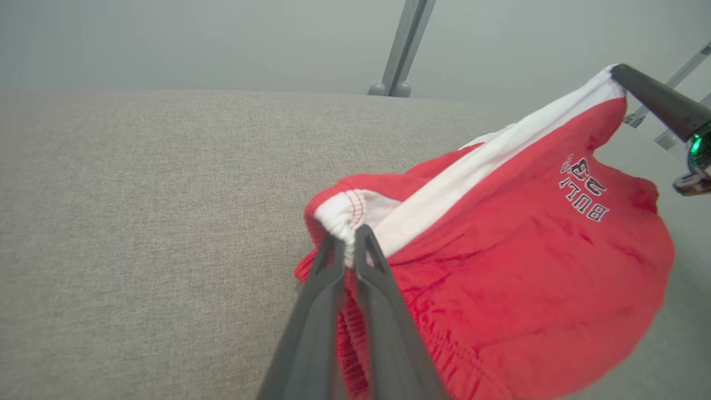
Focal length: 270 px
How distant is the point at 276,313 from the point at 58,135, in millimeters? No need to be exact. 220 millimetres
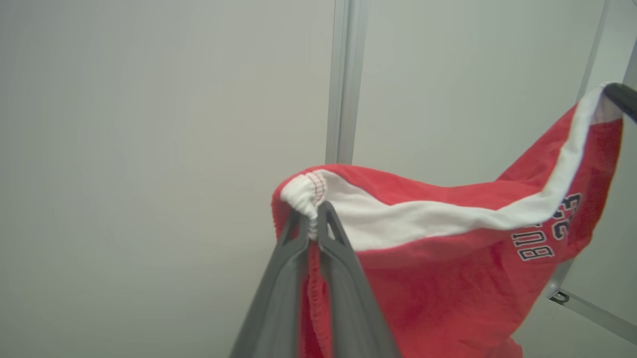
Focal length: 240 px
How distant is the point at 550,228 from the point at 191,211, in millimeters? No need to be exact. 451 millimetres
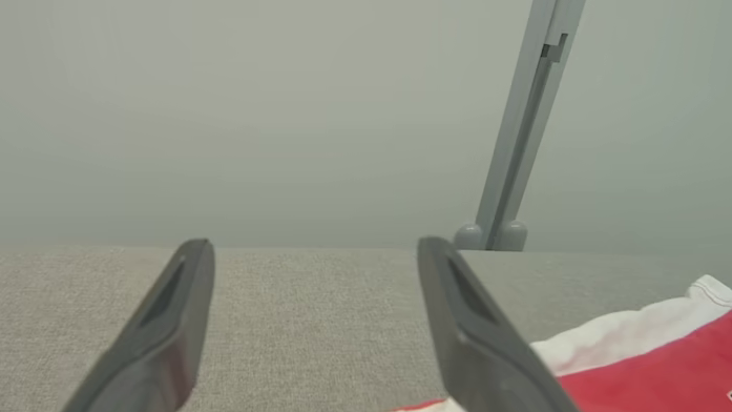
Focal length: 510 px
How distant is the point at 93,56 from the point at 417,103, in millimeters? No need to be exact. 375 millimetres
